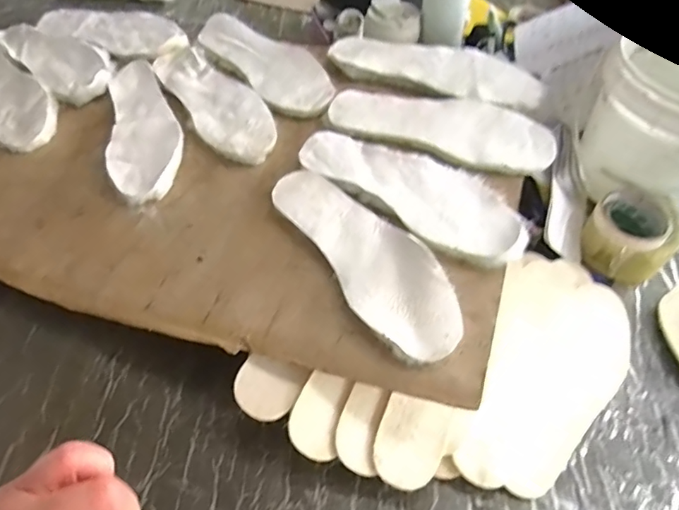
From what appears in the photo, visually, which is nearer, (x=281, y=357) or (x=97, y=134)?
(x=281, y=357)

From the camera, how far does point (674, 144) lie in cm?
58.1

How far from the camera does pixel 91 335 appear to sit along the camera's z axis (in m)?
0.589

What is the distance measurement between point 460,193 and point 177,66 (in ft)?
1.513

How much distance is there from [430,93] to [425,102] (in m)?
0.024

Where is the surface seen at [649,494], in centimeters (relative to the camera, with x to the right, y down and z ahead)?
(30.2, 23.4, 50.0)

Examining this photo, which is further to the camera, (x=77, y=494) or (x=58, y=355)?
(x=58, y=355)

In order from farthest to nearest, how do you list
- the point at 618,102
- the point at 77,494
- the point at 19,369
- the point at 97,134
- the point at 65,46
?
the point at 65,46
the point at 97,134
the point at 618,102
the point at 19,369
the point at 77,494

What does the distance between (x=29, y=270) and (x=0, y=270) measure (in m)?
0.036

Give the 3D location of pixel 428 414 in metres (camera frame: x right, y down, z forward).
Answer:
(0.086, 0.155, 0.499)

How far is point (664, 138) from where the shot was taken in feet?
1.916

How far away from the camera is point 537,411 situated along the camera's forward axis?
0.540m

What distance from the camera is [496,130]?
60.7 centimetres

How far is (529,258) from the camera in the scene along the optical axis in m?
0.633

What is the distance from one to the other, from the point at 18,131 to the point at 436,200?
22.89 inches

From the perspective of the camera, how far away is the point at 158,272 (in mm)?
568

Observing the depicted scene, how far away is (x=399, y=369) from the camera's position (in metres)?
0.475

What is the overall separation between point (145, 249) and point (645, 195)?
0.601 metres

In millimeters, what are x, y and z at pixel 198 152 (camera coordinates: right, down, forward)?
(-181, -132, 658)

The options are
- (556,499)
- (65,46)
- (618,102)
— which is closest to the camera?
(556,499)

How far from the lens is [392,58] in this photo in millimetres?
690

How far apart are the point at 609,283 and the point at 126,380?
1.913ft

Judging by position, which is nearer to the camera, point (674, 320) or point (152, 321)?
point (152, 321)
